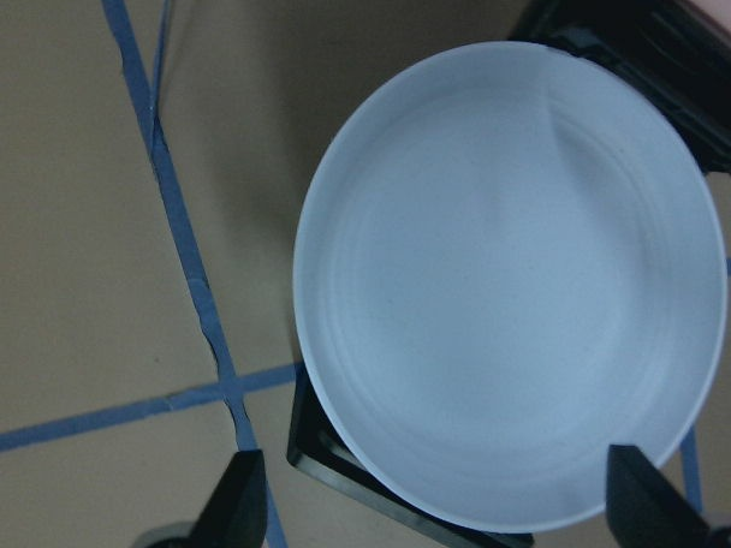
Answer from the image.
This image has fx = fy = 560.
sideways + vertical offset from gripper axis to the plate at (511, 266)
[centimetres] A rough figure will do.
right 4 / up 4
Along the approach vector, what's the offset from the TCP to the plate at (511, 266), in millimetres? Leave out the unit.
106
